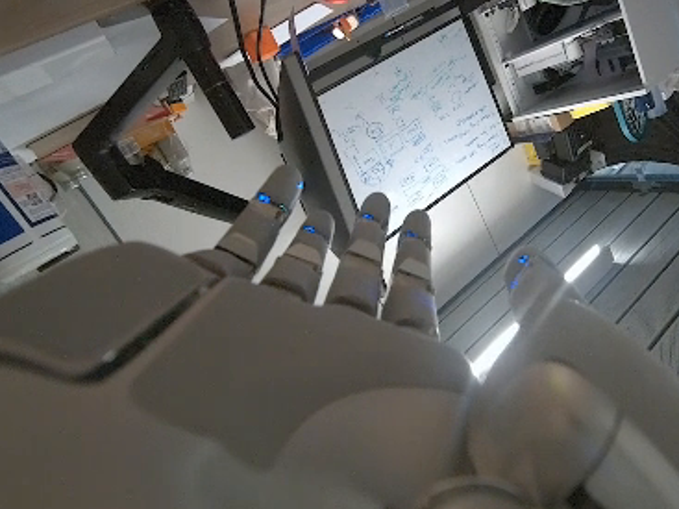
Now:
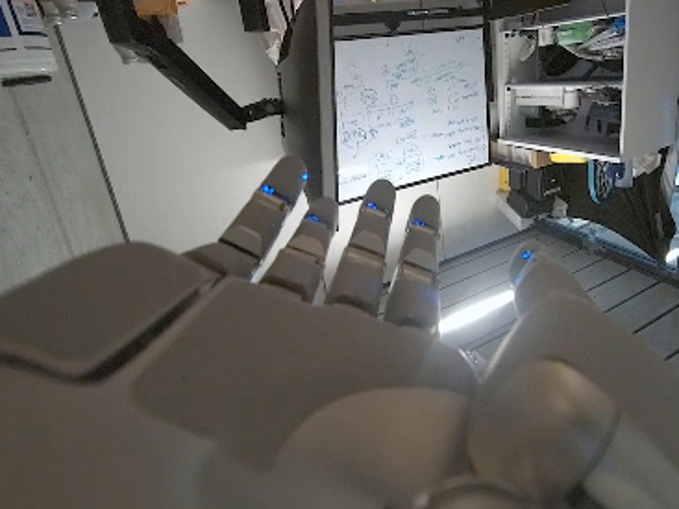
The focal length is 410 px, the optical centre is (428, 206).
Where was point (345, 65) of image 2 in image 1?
[341, 111]
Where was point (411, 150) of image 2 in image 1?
[432, 164]
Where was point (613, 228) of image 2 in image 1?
[659, 159]
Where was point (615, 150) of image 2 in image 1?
[636, 83]
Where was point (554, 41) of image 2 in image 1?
[536, 1]
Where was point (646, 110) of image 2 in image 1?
[655, 29]
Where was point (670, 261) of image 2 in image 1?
out of view
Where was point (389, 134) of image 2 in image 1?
[406, 157]
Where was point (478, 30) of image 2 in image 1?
[457, 22]
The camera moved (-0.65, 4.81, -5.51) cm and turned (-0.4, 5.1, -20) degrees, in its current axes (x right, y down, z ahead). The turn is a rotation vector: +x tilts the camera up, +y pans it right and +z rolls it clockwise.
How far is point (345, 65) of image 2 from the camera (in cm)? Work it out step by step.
Match in image 1: (341, 111)
Lens distortion: small, but non-square pixels can throw off triangulation
Depth ≈ 205.4 cm
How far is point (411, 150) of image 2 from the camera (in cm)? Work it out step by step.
Match in image 1: (432, 164)
Lens distortion: small
Corrected for the turn = (432, 164) rotated by (0.4, -5.1, 20) degrees = (411, 159)
Shift in y = 159 - 150 = 9 px, too small to triangulate
Depth ≈ 236.7 cm
